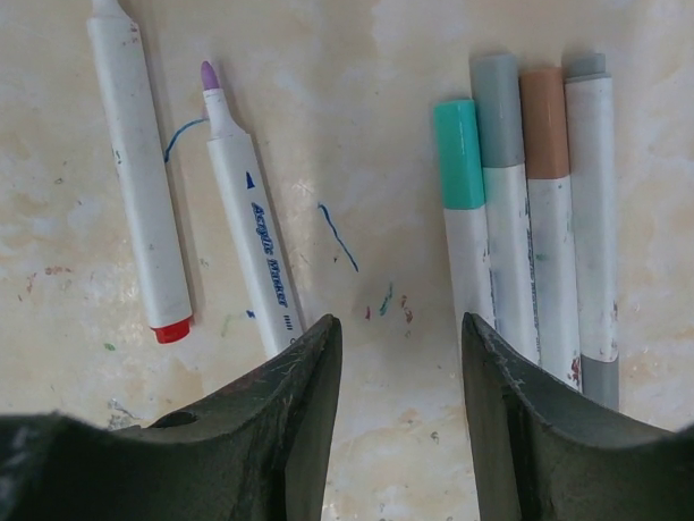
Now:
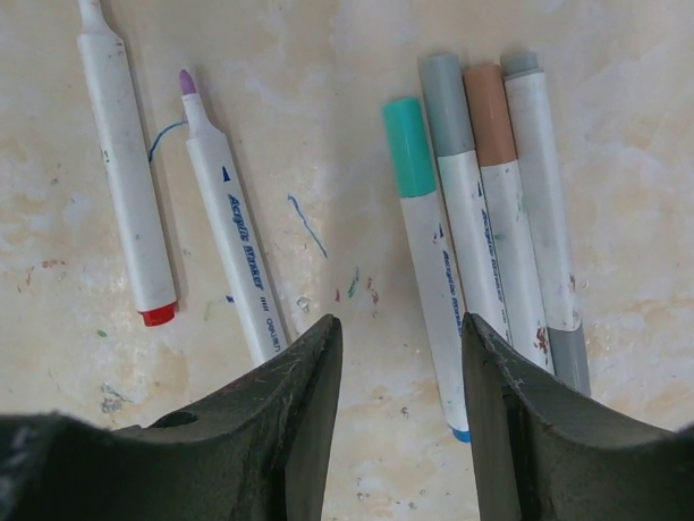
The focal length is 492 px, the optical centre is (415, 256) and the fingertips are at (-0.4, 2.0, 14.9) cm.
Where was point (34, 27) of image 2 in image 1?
[38, 8]
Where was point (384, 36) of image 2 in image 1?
[432, 30]
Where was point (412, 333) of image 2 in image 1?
[447, 356]
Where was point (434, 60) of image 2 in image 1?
[491, 60]
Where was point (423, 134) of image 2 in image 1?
[474, 141]
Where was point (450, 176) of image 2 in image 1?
[497, 190]
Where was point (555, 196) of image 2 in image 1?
[608, 214]
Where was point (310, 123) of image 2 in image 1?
[345, 124]
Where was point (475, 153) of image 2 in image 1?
[524, 166]
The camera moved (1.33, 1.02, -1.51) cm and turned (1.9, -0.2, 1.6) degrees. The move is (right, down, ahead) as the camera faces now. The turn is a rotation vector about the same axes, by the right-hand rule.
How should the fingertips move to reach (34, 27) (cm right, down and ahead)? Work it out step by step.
Same point in image 1: (38, 8)
Lens distortion: small
With the camera's turn undone = (38, 8) rotated by (-1.9, 0.2, -1.6) degrees = (40, 39)
Disparity in y = 39 - 27 = 12 px
Pixels from centre = 39 - 256 = -217 px
Depth = (focal length * move down - pixels from centre * move ahead) / disparity = (492 * 1.02 - (-217) * (-1.51)) / 12 = (501.84 - 327.67) / 12 = 174.17 / 12 = 14.5 cm
Right of the camera ~ -11.4 cm
Down from the camera ~ -6.8 cm
Offset = (right, down, depth) - fingertips = (-11.4, -6.8, 14.5) - (-0.4, 2.0, 14.9) = (-11.0, -8.8, -0.4) cm
Would the fingertips close on that exact spot? no
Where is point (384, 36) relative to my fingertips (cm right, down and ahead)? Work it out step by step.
Same point in image 1: (432, 30)
Lens distortion: small
With the camera's turn undone = (432, 30) rotated by (-1.9, 0.2, -1.6) degrees = (427, 49)
Disparity in x = 427 - 384 = 43 px
Pixels from centre = 427 - 415 = 12 px
Depth = (focal length * move right - pixels from centre * move ahead) / disparity = (492 * 1.33 - 12 * (-1.51)) / 43 = (654.36 - (-18.12)) / 43 = 672.48 / 43 = 15.6 cm
Right of the camera = (x - centre x) * depth / focal length = (384 - 415) * 15.6 / 492 = -1.0 cm
Down from the camera = (y - centre y) * depth / focal length = (36 - 256) * 15.6 / 492 = -7.0 cm
Offset = (right, down, depth) - fingertips = (-1.0, -7.0, 15.6) - (-0.4, 2.0, 14.9) = (-0.6, -9.0, 0.7) cm
Would the fingertips close on that exact spot? no
